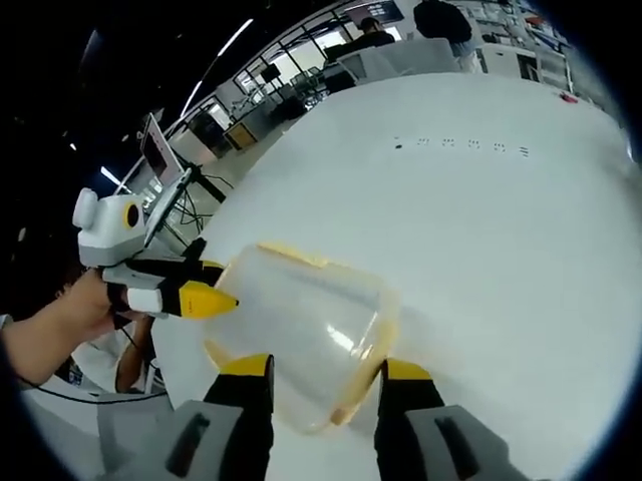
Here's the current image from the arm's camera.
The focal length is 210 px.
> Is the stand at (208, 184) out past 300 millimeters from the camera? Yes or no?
Yes.
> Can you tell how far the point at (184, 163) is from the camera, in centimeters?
58.3 centimeters or so.
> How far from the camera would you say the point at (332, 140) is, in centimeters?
43.2 centimeters, roughly.
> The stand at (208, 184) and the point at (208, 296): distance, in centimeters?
74.9 centimeters or so.
